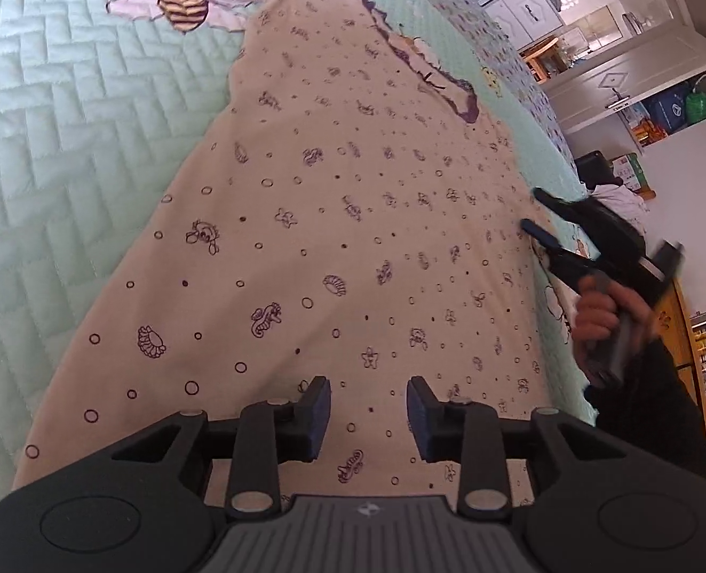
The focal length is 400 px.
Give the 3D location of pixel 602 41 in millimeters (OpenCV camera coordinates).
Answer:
(3245, -3258, 3694)

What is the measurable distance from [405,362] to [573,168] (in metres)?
1.221

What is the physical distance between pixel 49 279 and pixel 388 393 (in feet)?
0.577

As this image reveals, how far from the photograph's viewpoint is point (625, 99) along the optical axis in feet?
6.686

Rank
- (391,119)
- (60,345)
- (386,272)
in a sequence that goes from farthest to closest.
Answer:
(391,119) > (386,272) > (60,345)

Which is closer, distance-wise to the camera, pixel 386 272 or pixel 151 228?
pixel 151 228

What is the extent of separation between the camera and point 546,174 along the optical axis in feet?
2.495

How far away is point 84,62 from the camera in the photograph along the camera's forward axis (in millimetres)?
146

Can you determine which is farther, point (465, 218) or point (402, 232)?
point (465, 218)

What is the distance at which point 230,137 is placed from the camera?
197 millimetres

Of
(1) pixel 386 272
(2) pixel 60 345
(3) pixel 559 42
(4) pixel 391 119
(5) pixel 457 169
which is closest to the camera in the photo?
(2) pixel 60 345

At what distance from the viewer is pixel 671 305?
122.0 centimetres

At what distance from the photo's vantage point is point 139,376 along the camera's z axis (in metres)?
0.125

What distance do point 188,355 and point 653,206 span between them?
2.640m

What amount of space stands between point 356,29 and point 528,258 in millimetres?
335

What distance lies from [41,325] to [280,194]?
138 millimetres

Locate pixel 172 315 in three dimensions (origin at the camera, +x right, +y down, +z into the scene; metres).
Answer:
(-0.071, 0.011, 0.143)

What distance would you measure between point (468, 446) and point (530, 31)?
269.1 cm

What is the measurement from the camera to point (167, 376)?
0.134 meters

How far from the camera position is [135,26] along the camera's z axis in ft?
0.575

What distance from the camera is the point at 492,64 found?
0.875m

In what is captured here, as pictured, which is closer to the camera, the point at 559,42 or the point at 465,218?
the point at 465,218

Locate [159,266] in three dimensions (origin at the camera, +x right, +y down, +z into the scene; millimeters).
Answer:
(-78, -8, 146)
